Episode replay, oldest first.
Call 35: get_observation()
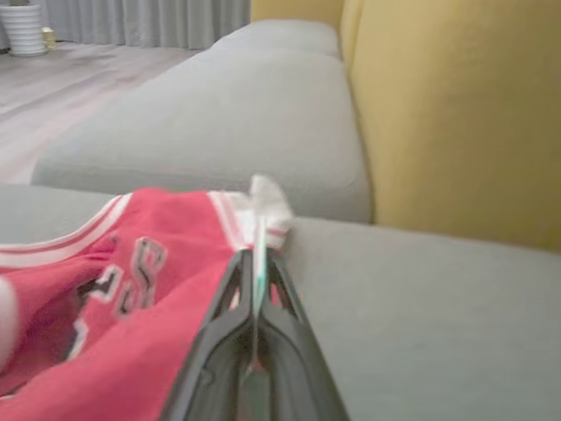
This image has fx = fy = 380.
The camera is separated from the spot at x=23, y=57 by 117.1in.
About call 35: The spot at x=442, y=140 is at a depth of 18.4in.
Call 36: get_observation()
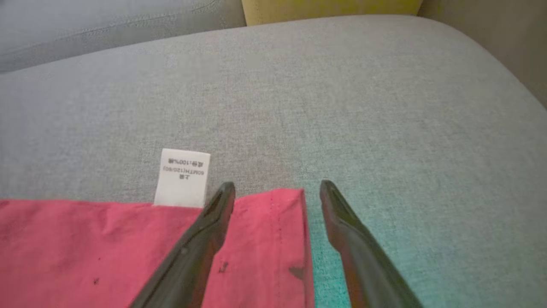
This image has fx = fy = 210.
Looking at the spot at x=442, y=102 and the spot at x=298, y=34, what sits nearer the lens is the spot at x=442, y=102.
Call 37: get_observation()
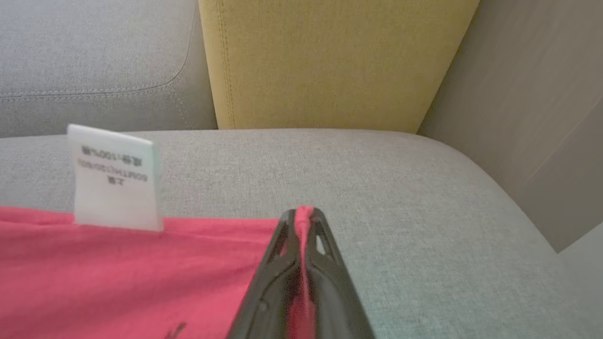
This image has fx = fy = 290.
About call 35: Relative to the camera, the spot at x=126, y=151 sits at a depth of 23.5in.
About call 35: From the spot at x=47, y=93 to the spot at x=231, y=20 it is 76.3in.
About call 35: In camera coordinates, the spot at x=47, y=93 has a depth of 82.8in.
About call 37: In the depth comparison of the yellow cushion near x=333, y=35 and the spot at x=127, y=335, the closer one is the spot at x=127, y=335.
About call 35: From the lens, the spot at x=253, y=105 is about 30.2in away.
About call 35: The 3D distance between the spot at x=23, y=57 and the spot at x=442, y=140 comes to 140.4in.
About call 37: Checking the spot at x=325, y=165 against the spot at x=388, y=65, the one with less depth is the spot at x=325, y=165.
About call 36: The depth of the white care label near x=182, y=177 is 4.6in.
